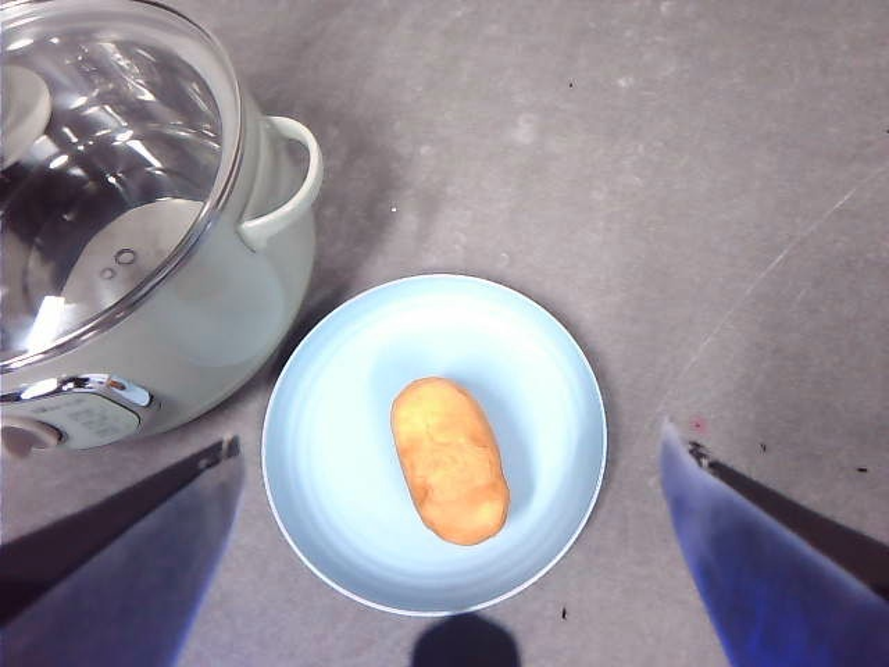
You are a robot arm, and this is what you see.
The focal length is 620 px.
Q1. For alignment with the orange-brown oblong potato at 447,460, how much vertical motion in the tool frame does the gripper need? Report lengths in inches. Round it.
A1. 4 down

Q2. How far in front of the tool tip does the wide light-blue plate at 335,487 sit along the gripper's axis, ignoring sideways offset? Report lengths in inches. Round it. Just the number.
A2. 8

Q3. How far do I shift left or right to line up with the wide light-blue plate at 335,487? Report lengths in inches. Round it.
A3. 3 to the left

Q4. If the end effector travels 10 in straight along where it's pointed, does it stop short of the orange-brown oblong potato at 447,460?
A4. No.

